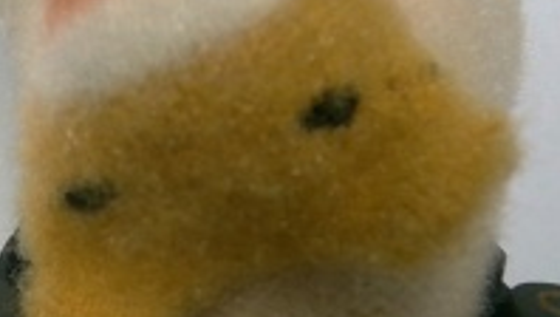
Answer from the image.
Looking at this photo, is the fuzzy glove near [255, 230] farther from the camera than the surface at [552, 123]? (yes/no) no
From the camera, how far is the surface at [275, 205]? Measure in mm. 61mm
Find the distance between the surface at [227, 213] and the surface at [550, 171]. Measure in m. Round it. 0.11m
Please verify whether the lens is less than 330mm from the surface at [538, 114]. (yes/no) yes
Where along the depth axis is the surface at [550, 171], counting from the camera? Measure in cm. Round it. 15cm
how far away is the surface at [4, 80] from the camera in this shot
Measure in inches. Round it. 6in
